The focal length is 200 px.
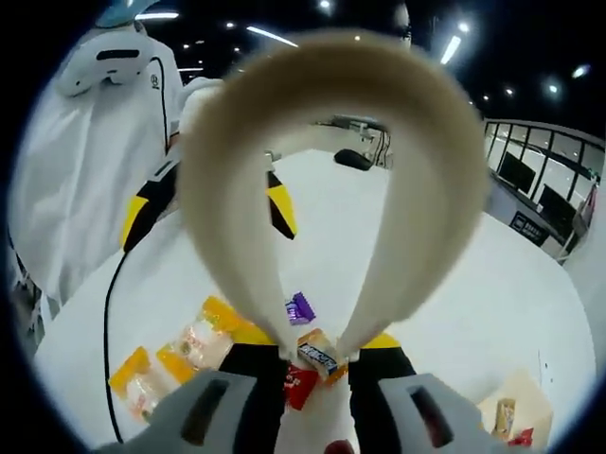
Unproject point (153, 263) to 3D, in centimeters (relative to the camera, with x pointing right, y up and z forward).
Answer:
(-16.8, -3.0, 15.9)

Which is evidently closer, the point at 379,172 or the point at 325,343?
the point at 325,343

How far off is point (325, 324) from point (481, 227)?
43.6 cm

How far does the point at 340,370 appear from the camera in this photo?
0.109m

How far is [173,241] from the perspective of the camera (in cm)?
19.0

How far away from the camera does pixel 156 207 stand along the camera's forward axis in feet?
0.492

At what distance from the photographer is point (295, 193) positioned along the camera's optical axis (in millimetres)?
315

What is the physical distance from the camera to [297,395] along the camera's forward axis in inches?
3.75

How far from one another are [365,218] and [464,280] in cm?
16.8

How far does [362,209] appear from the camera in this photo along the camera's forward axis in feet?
0.991

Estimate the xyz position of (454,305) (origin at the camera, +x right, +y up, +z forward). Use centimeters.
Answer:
(15.5, -7.7, 17.0)

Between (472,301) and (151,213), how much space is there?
36.2cm

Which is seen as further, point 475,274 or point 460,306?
point 475,274

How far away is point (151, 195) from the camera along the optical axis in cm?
14.3

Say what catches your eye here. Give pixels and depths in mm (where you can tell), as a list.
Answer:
- container (516, 411)
- small wrapped candy bar (316, 357): 115 mm

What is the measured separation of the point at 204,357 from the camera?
95 mm

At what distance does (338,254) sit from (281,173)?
23.6 cm
